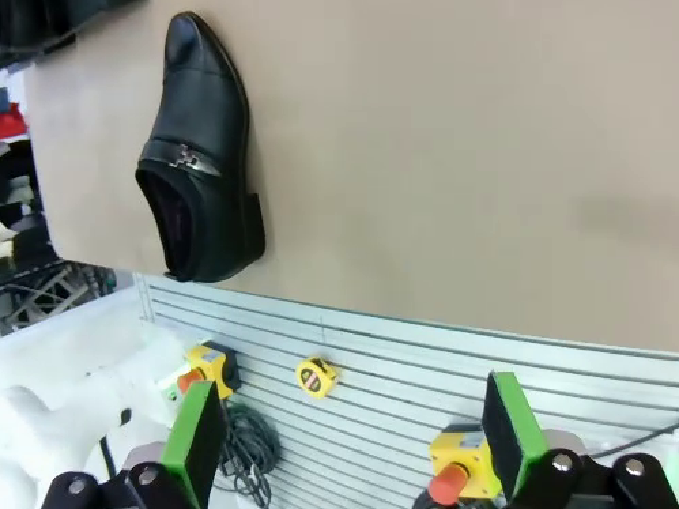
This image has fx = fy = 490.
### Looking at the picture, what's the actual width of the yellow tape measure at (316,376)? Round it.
2 inches

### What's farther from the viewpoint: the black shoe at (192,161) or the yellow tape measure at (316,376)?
the yellow tape measure

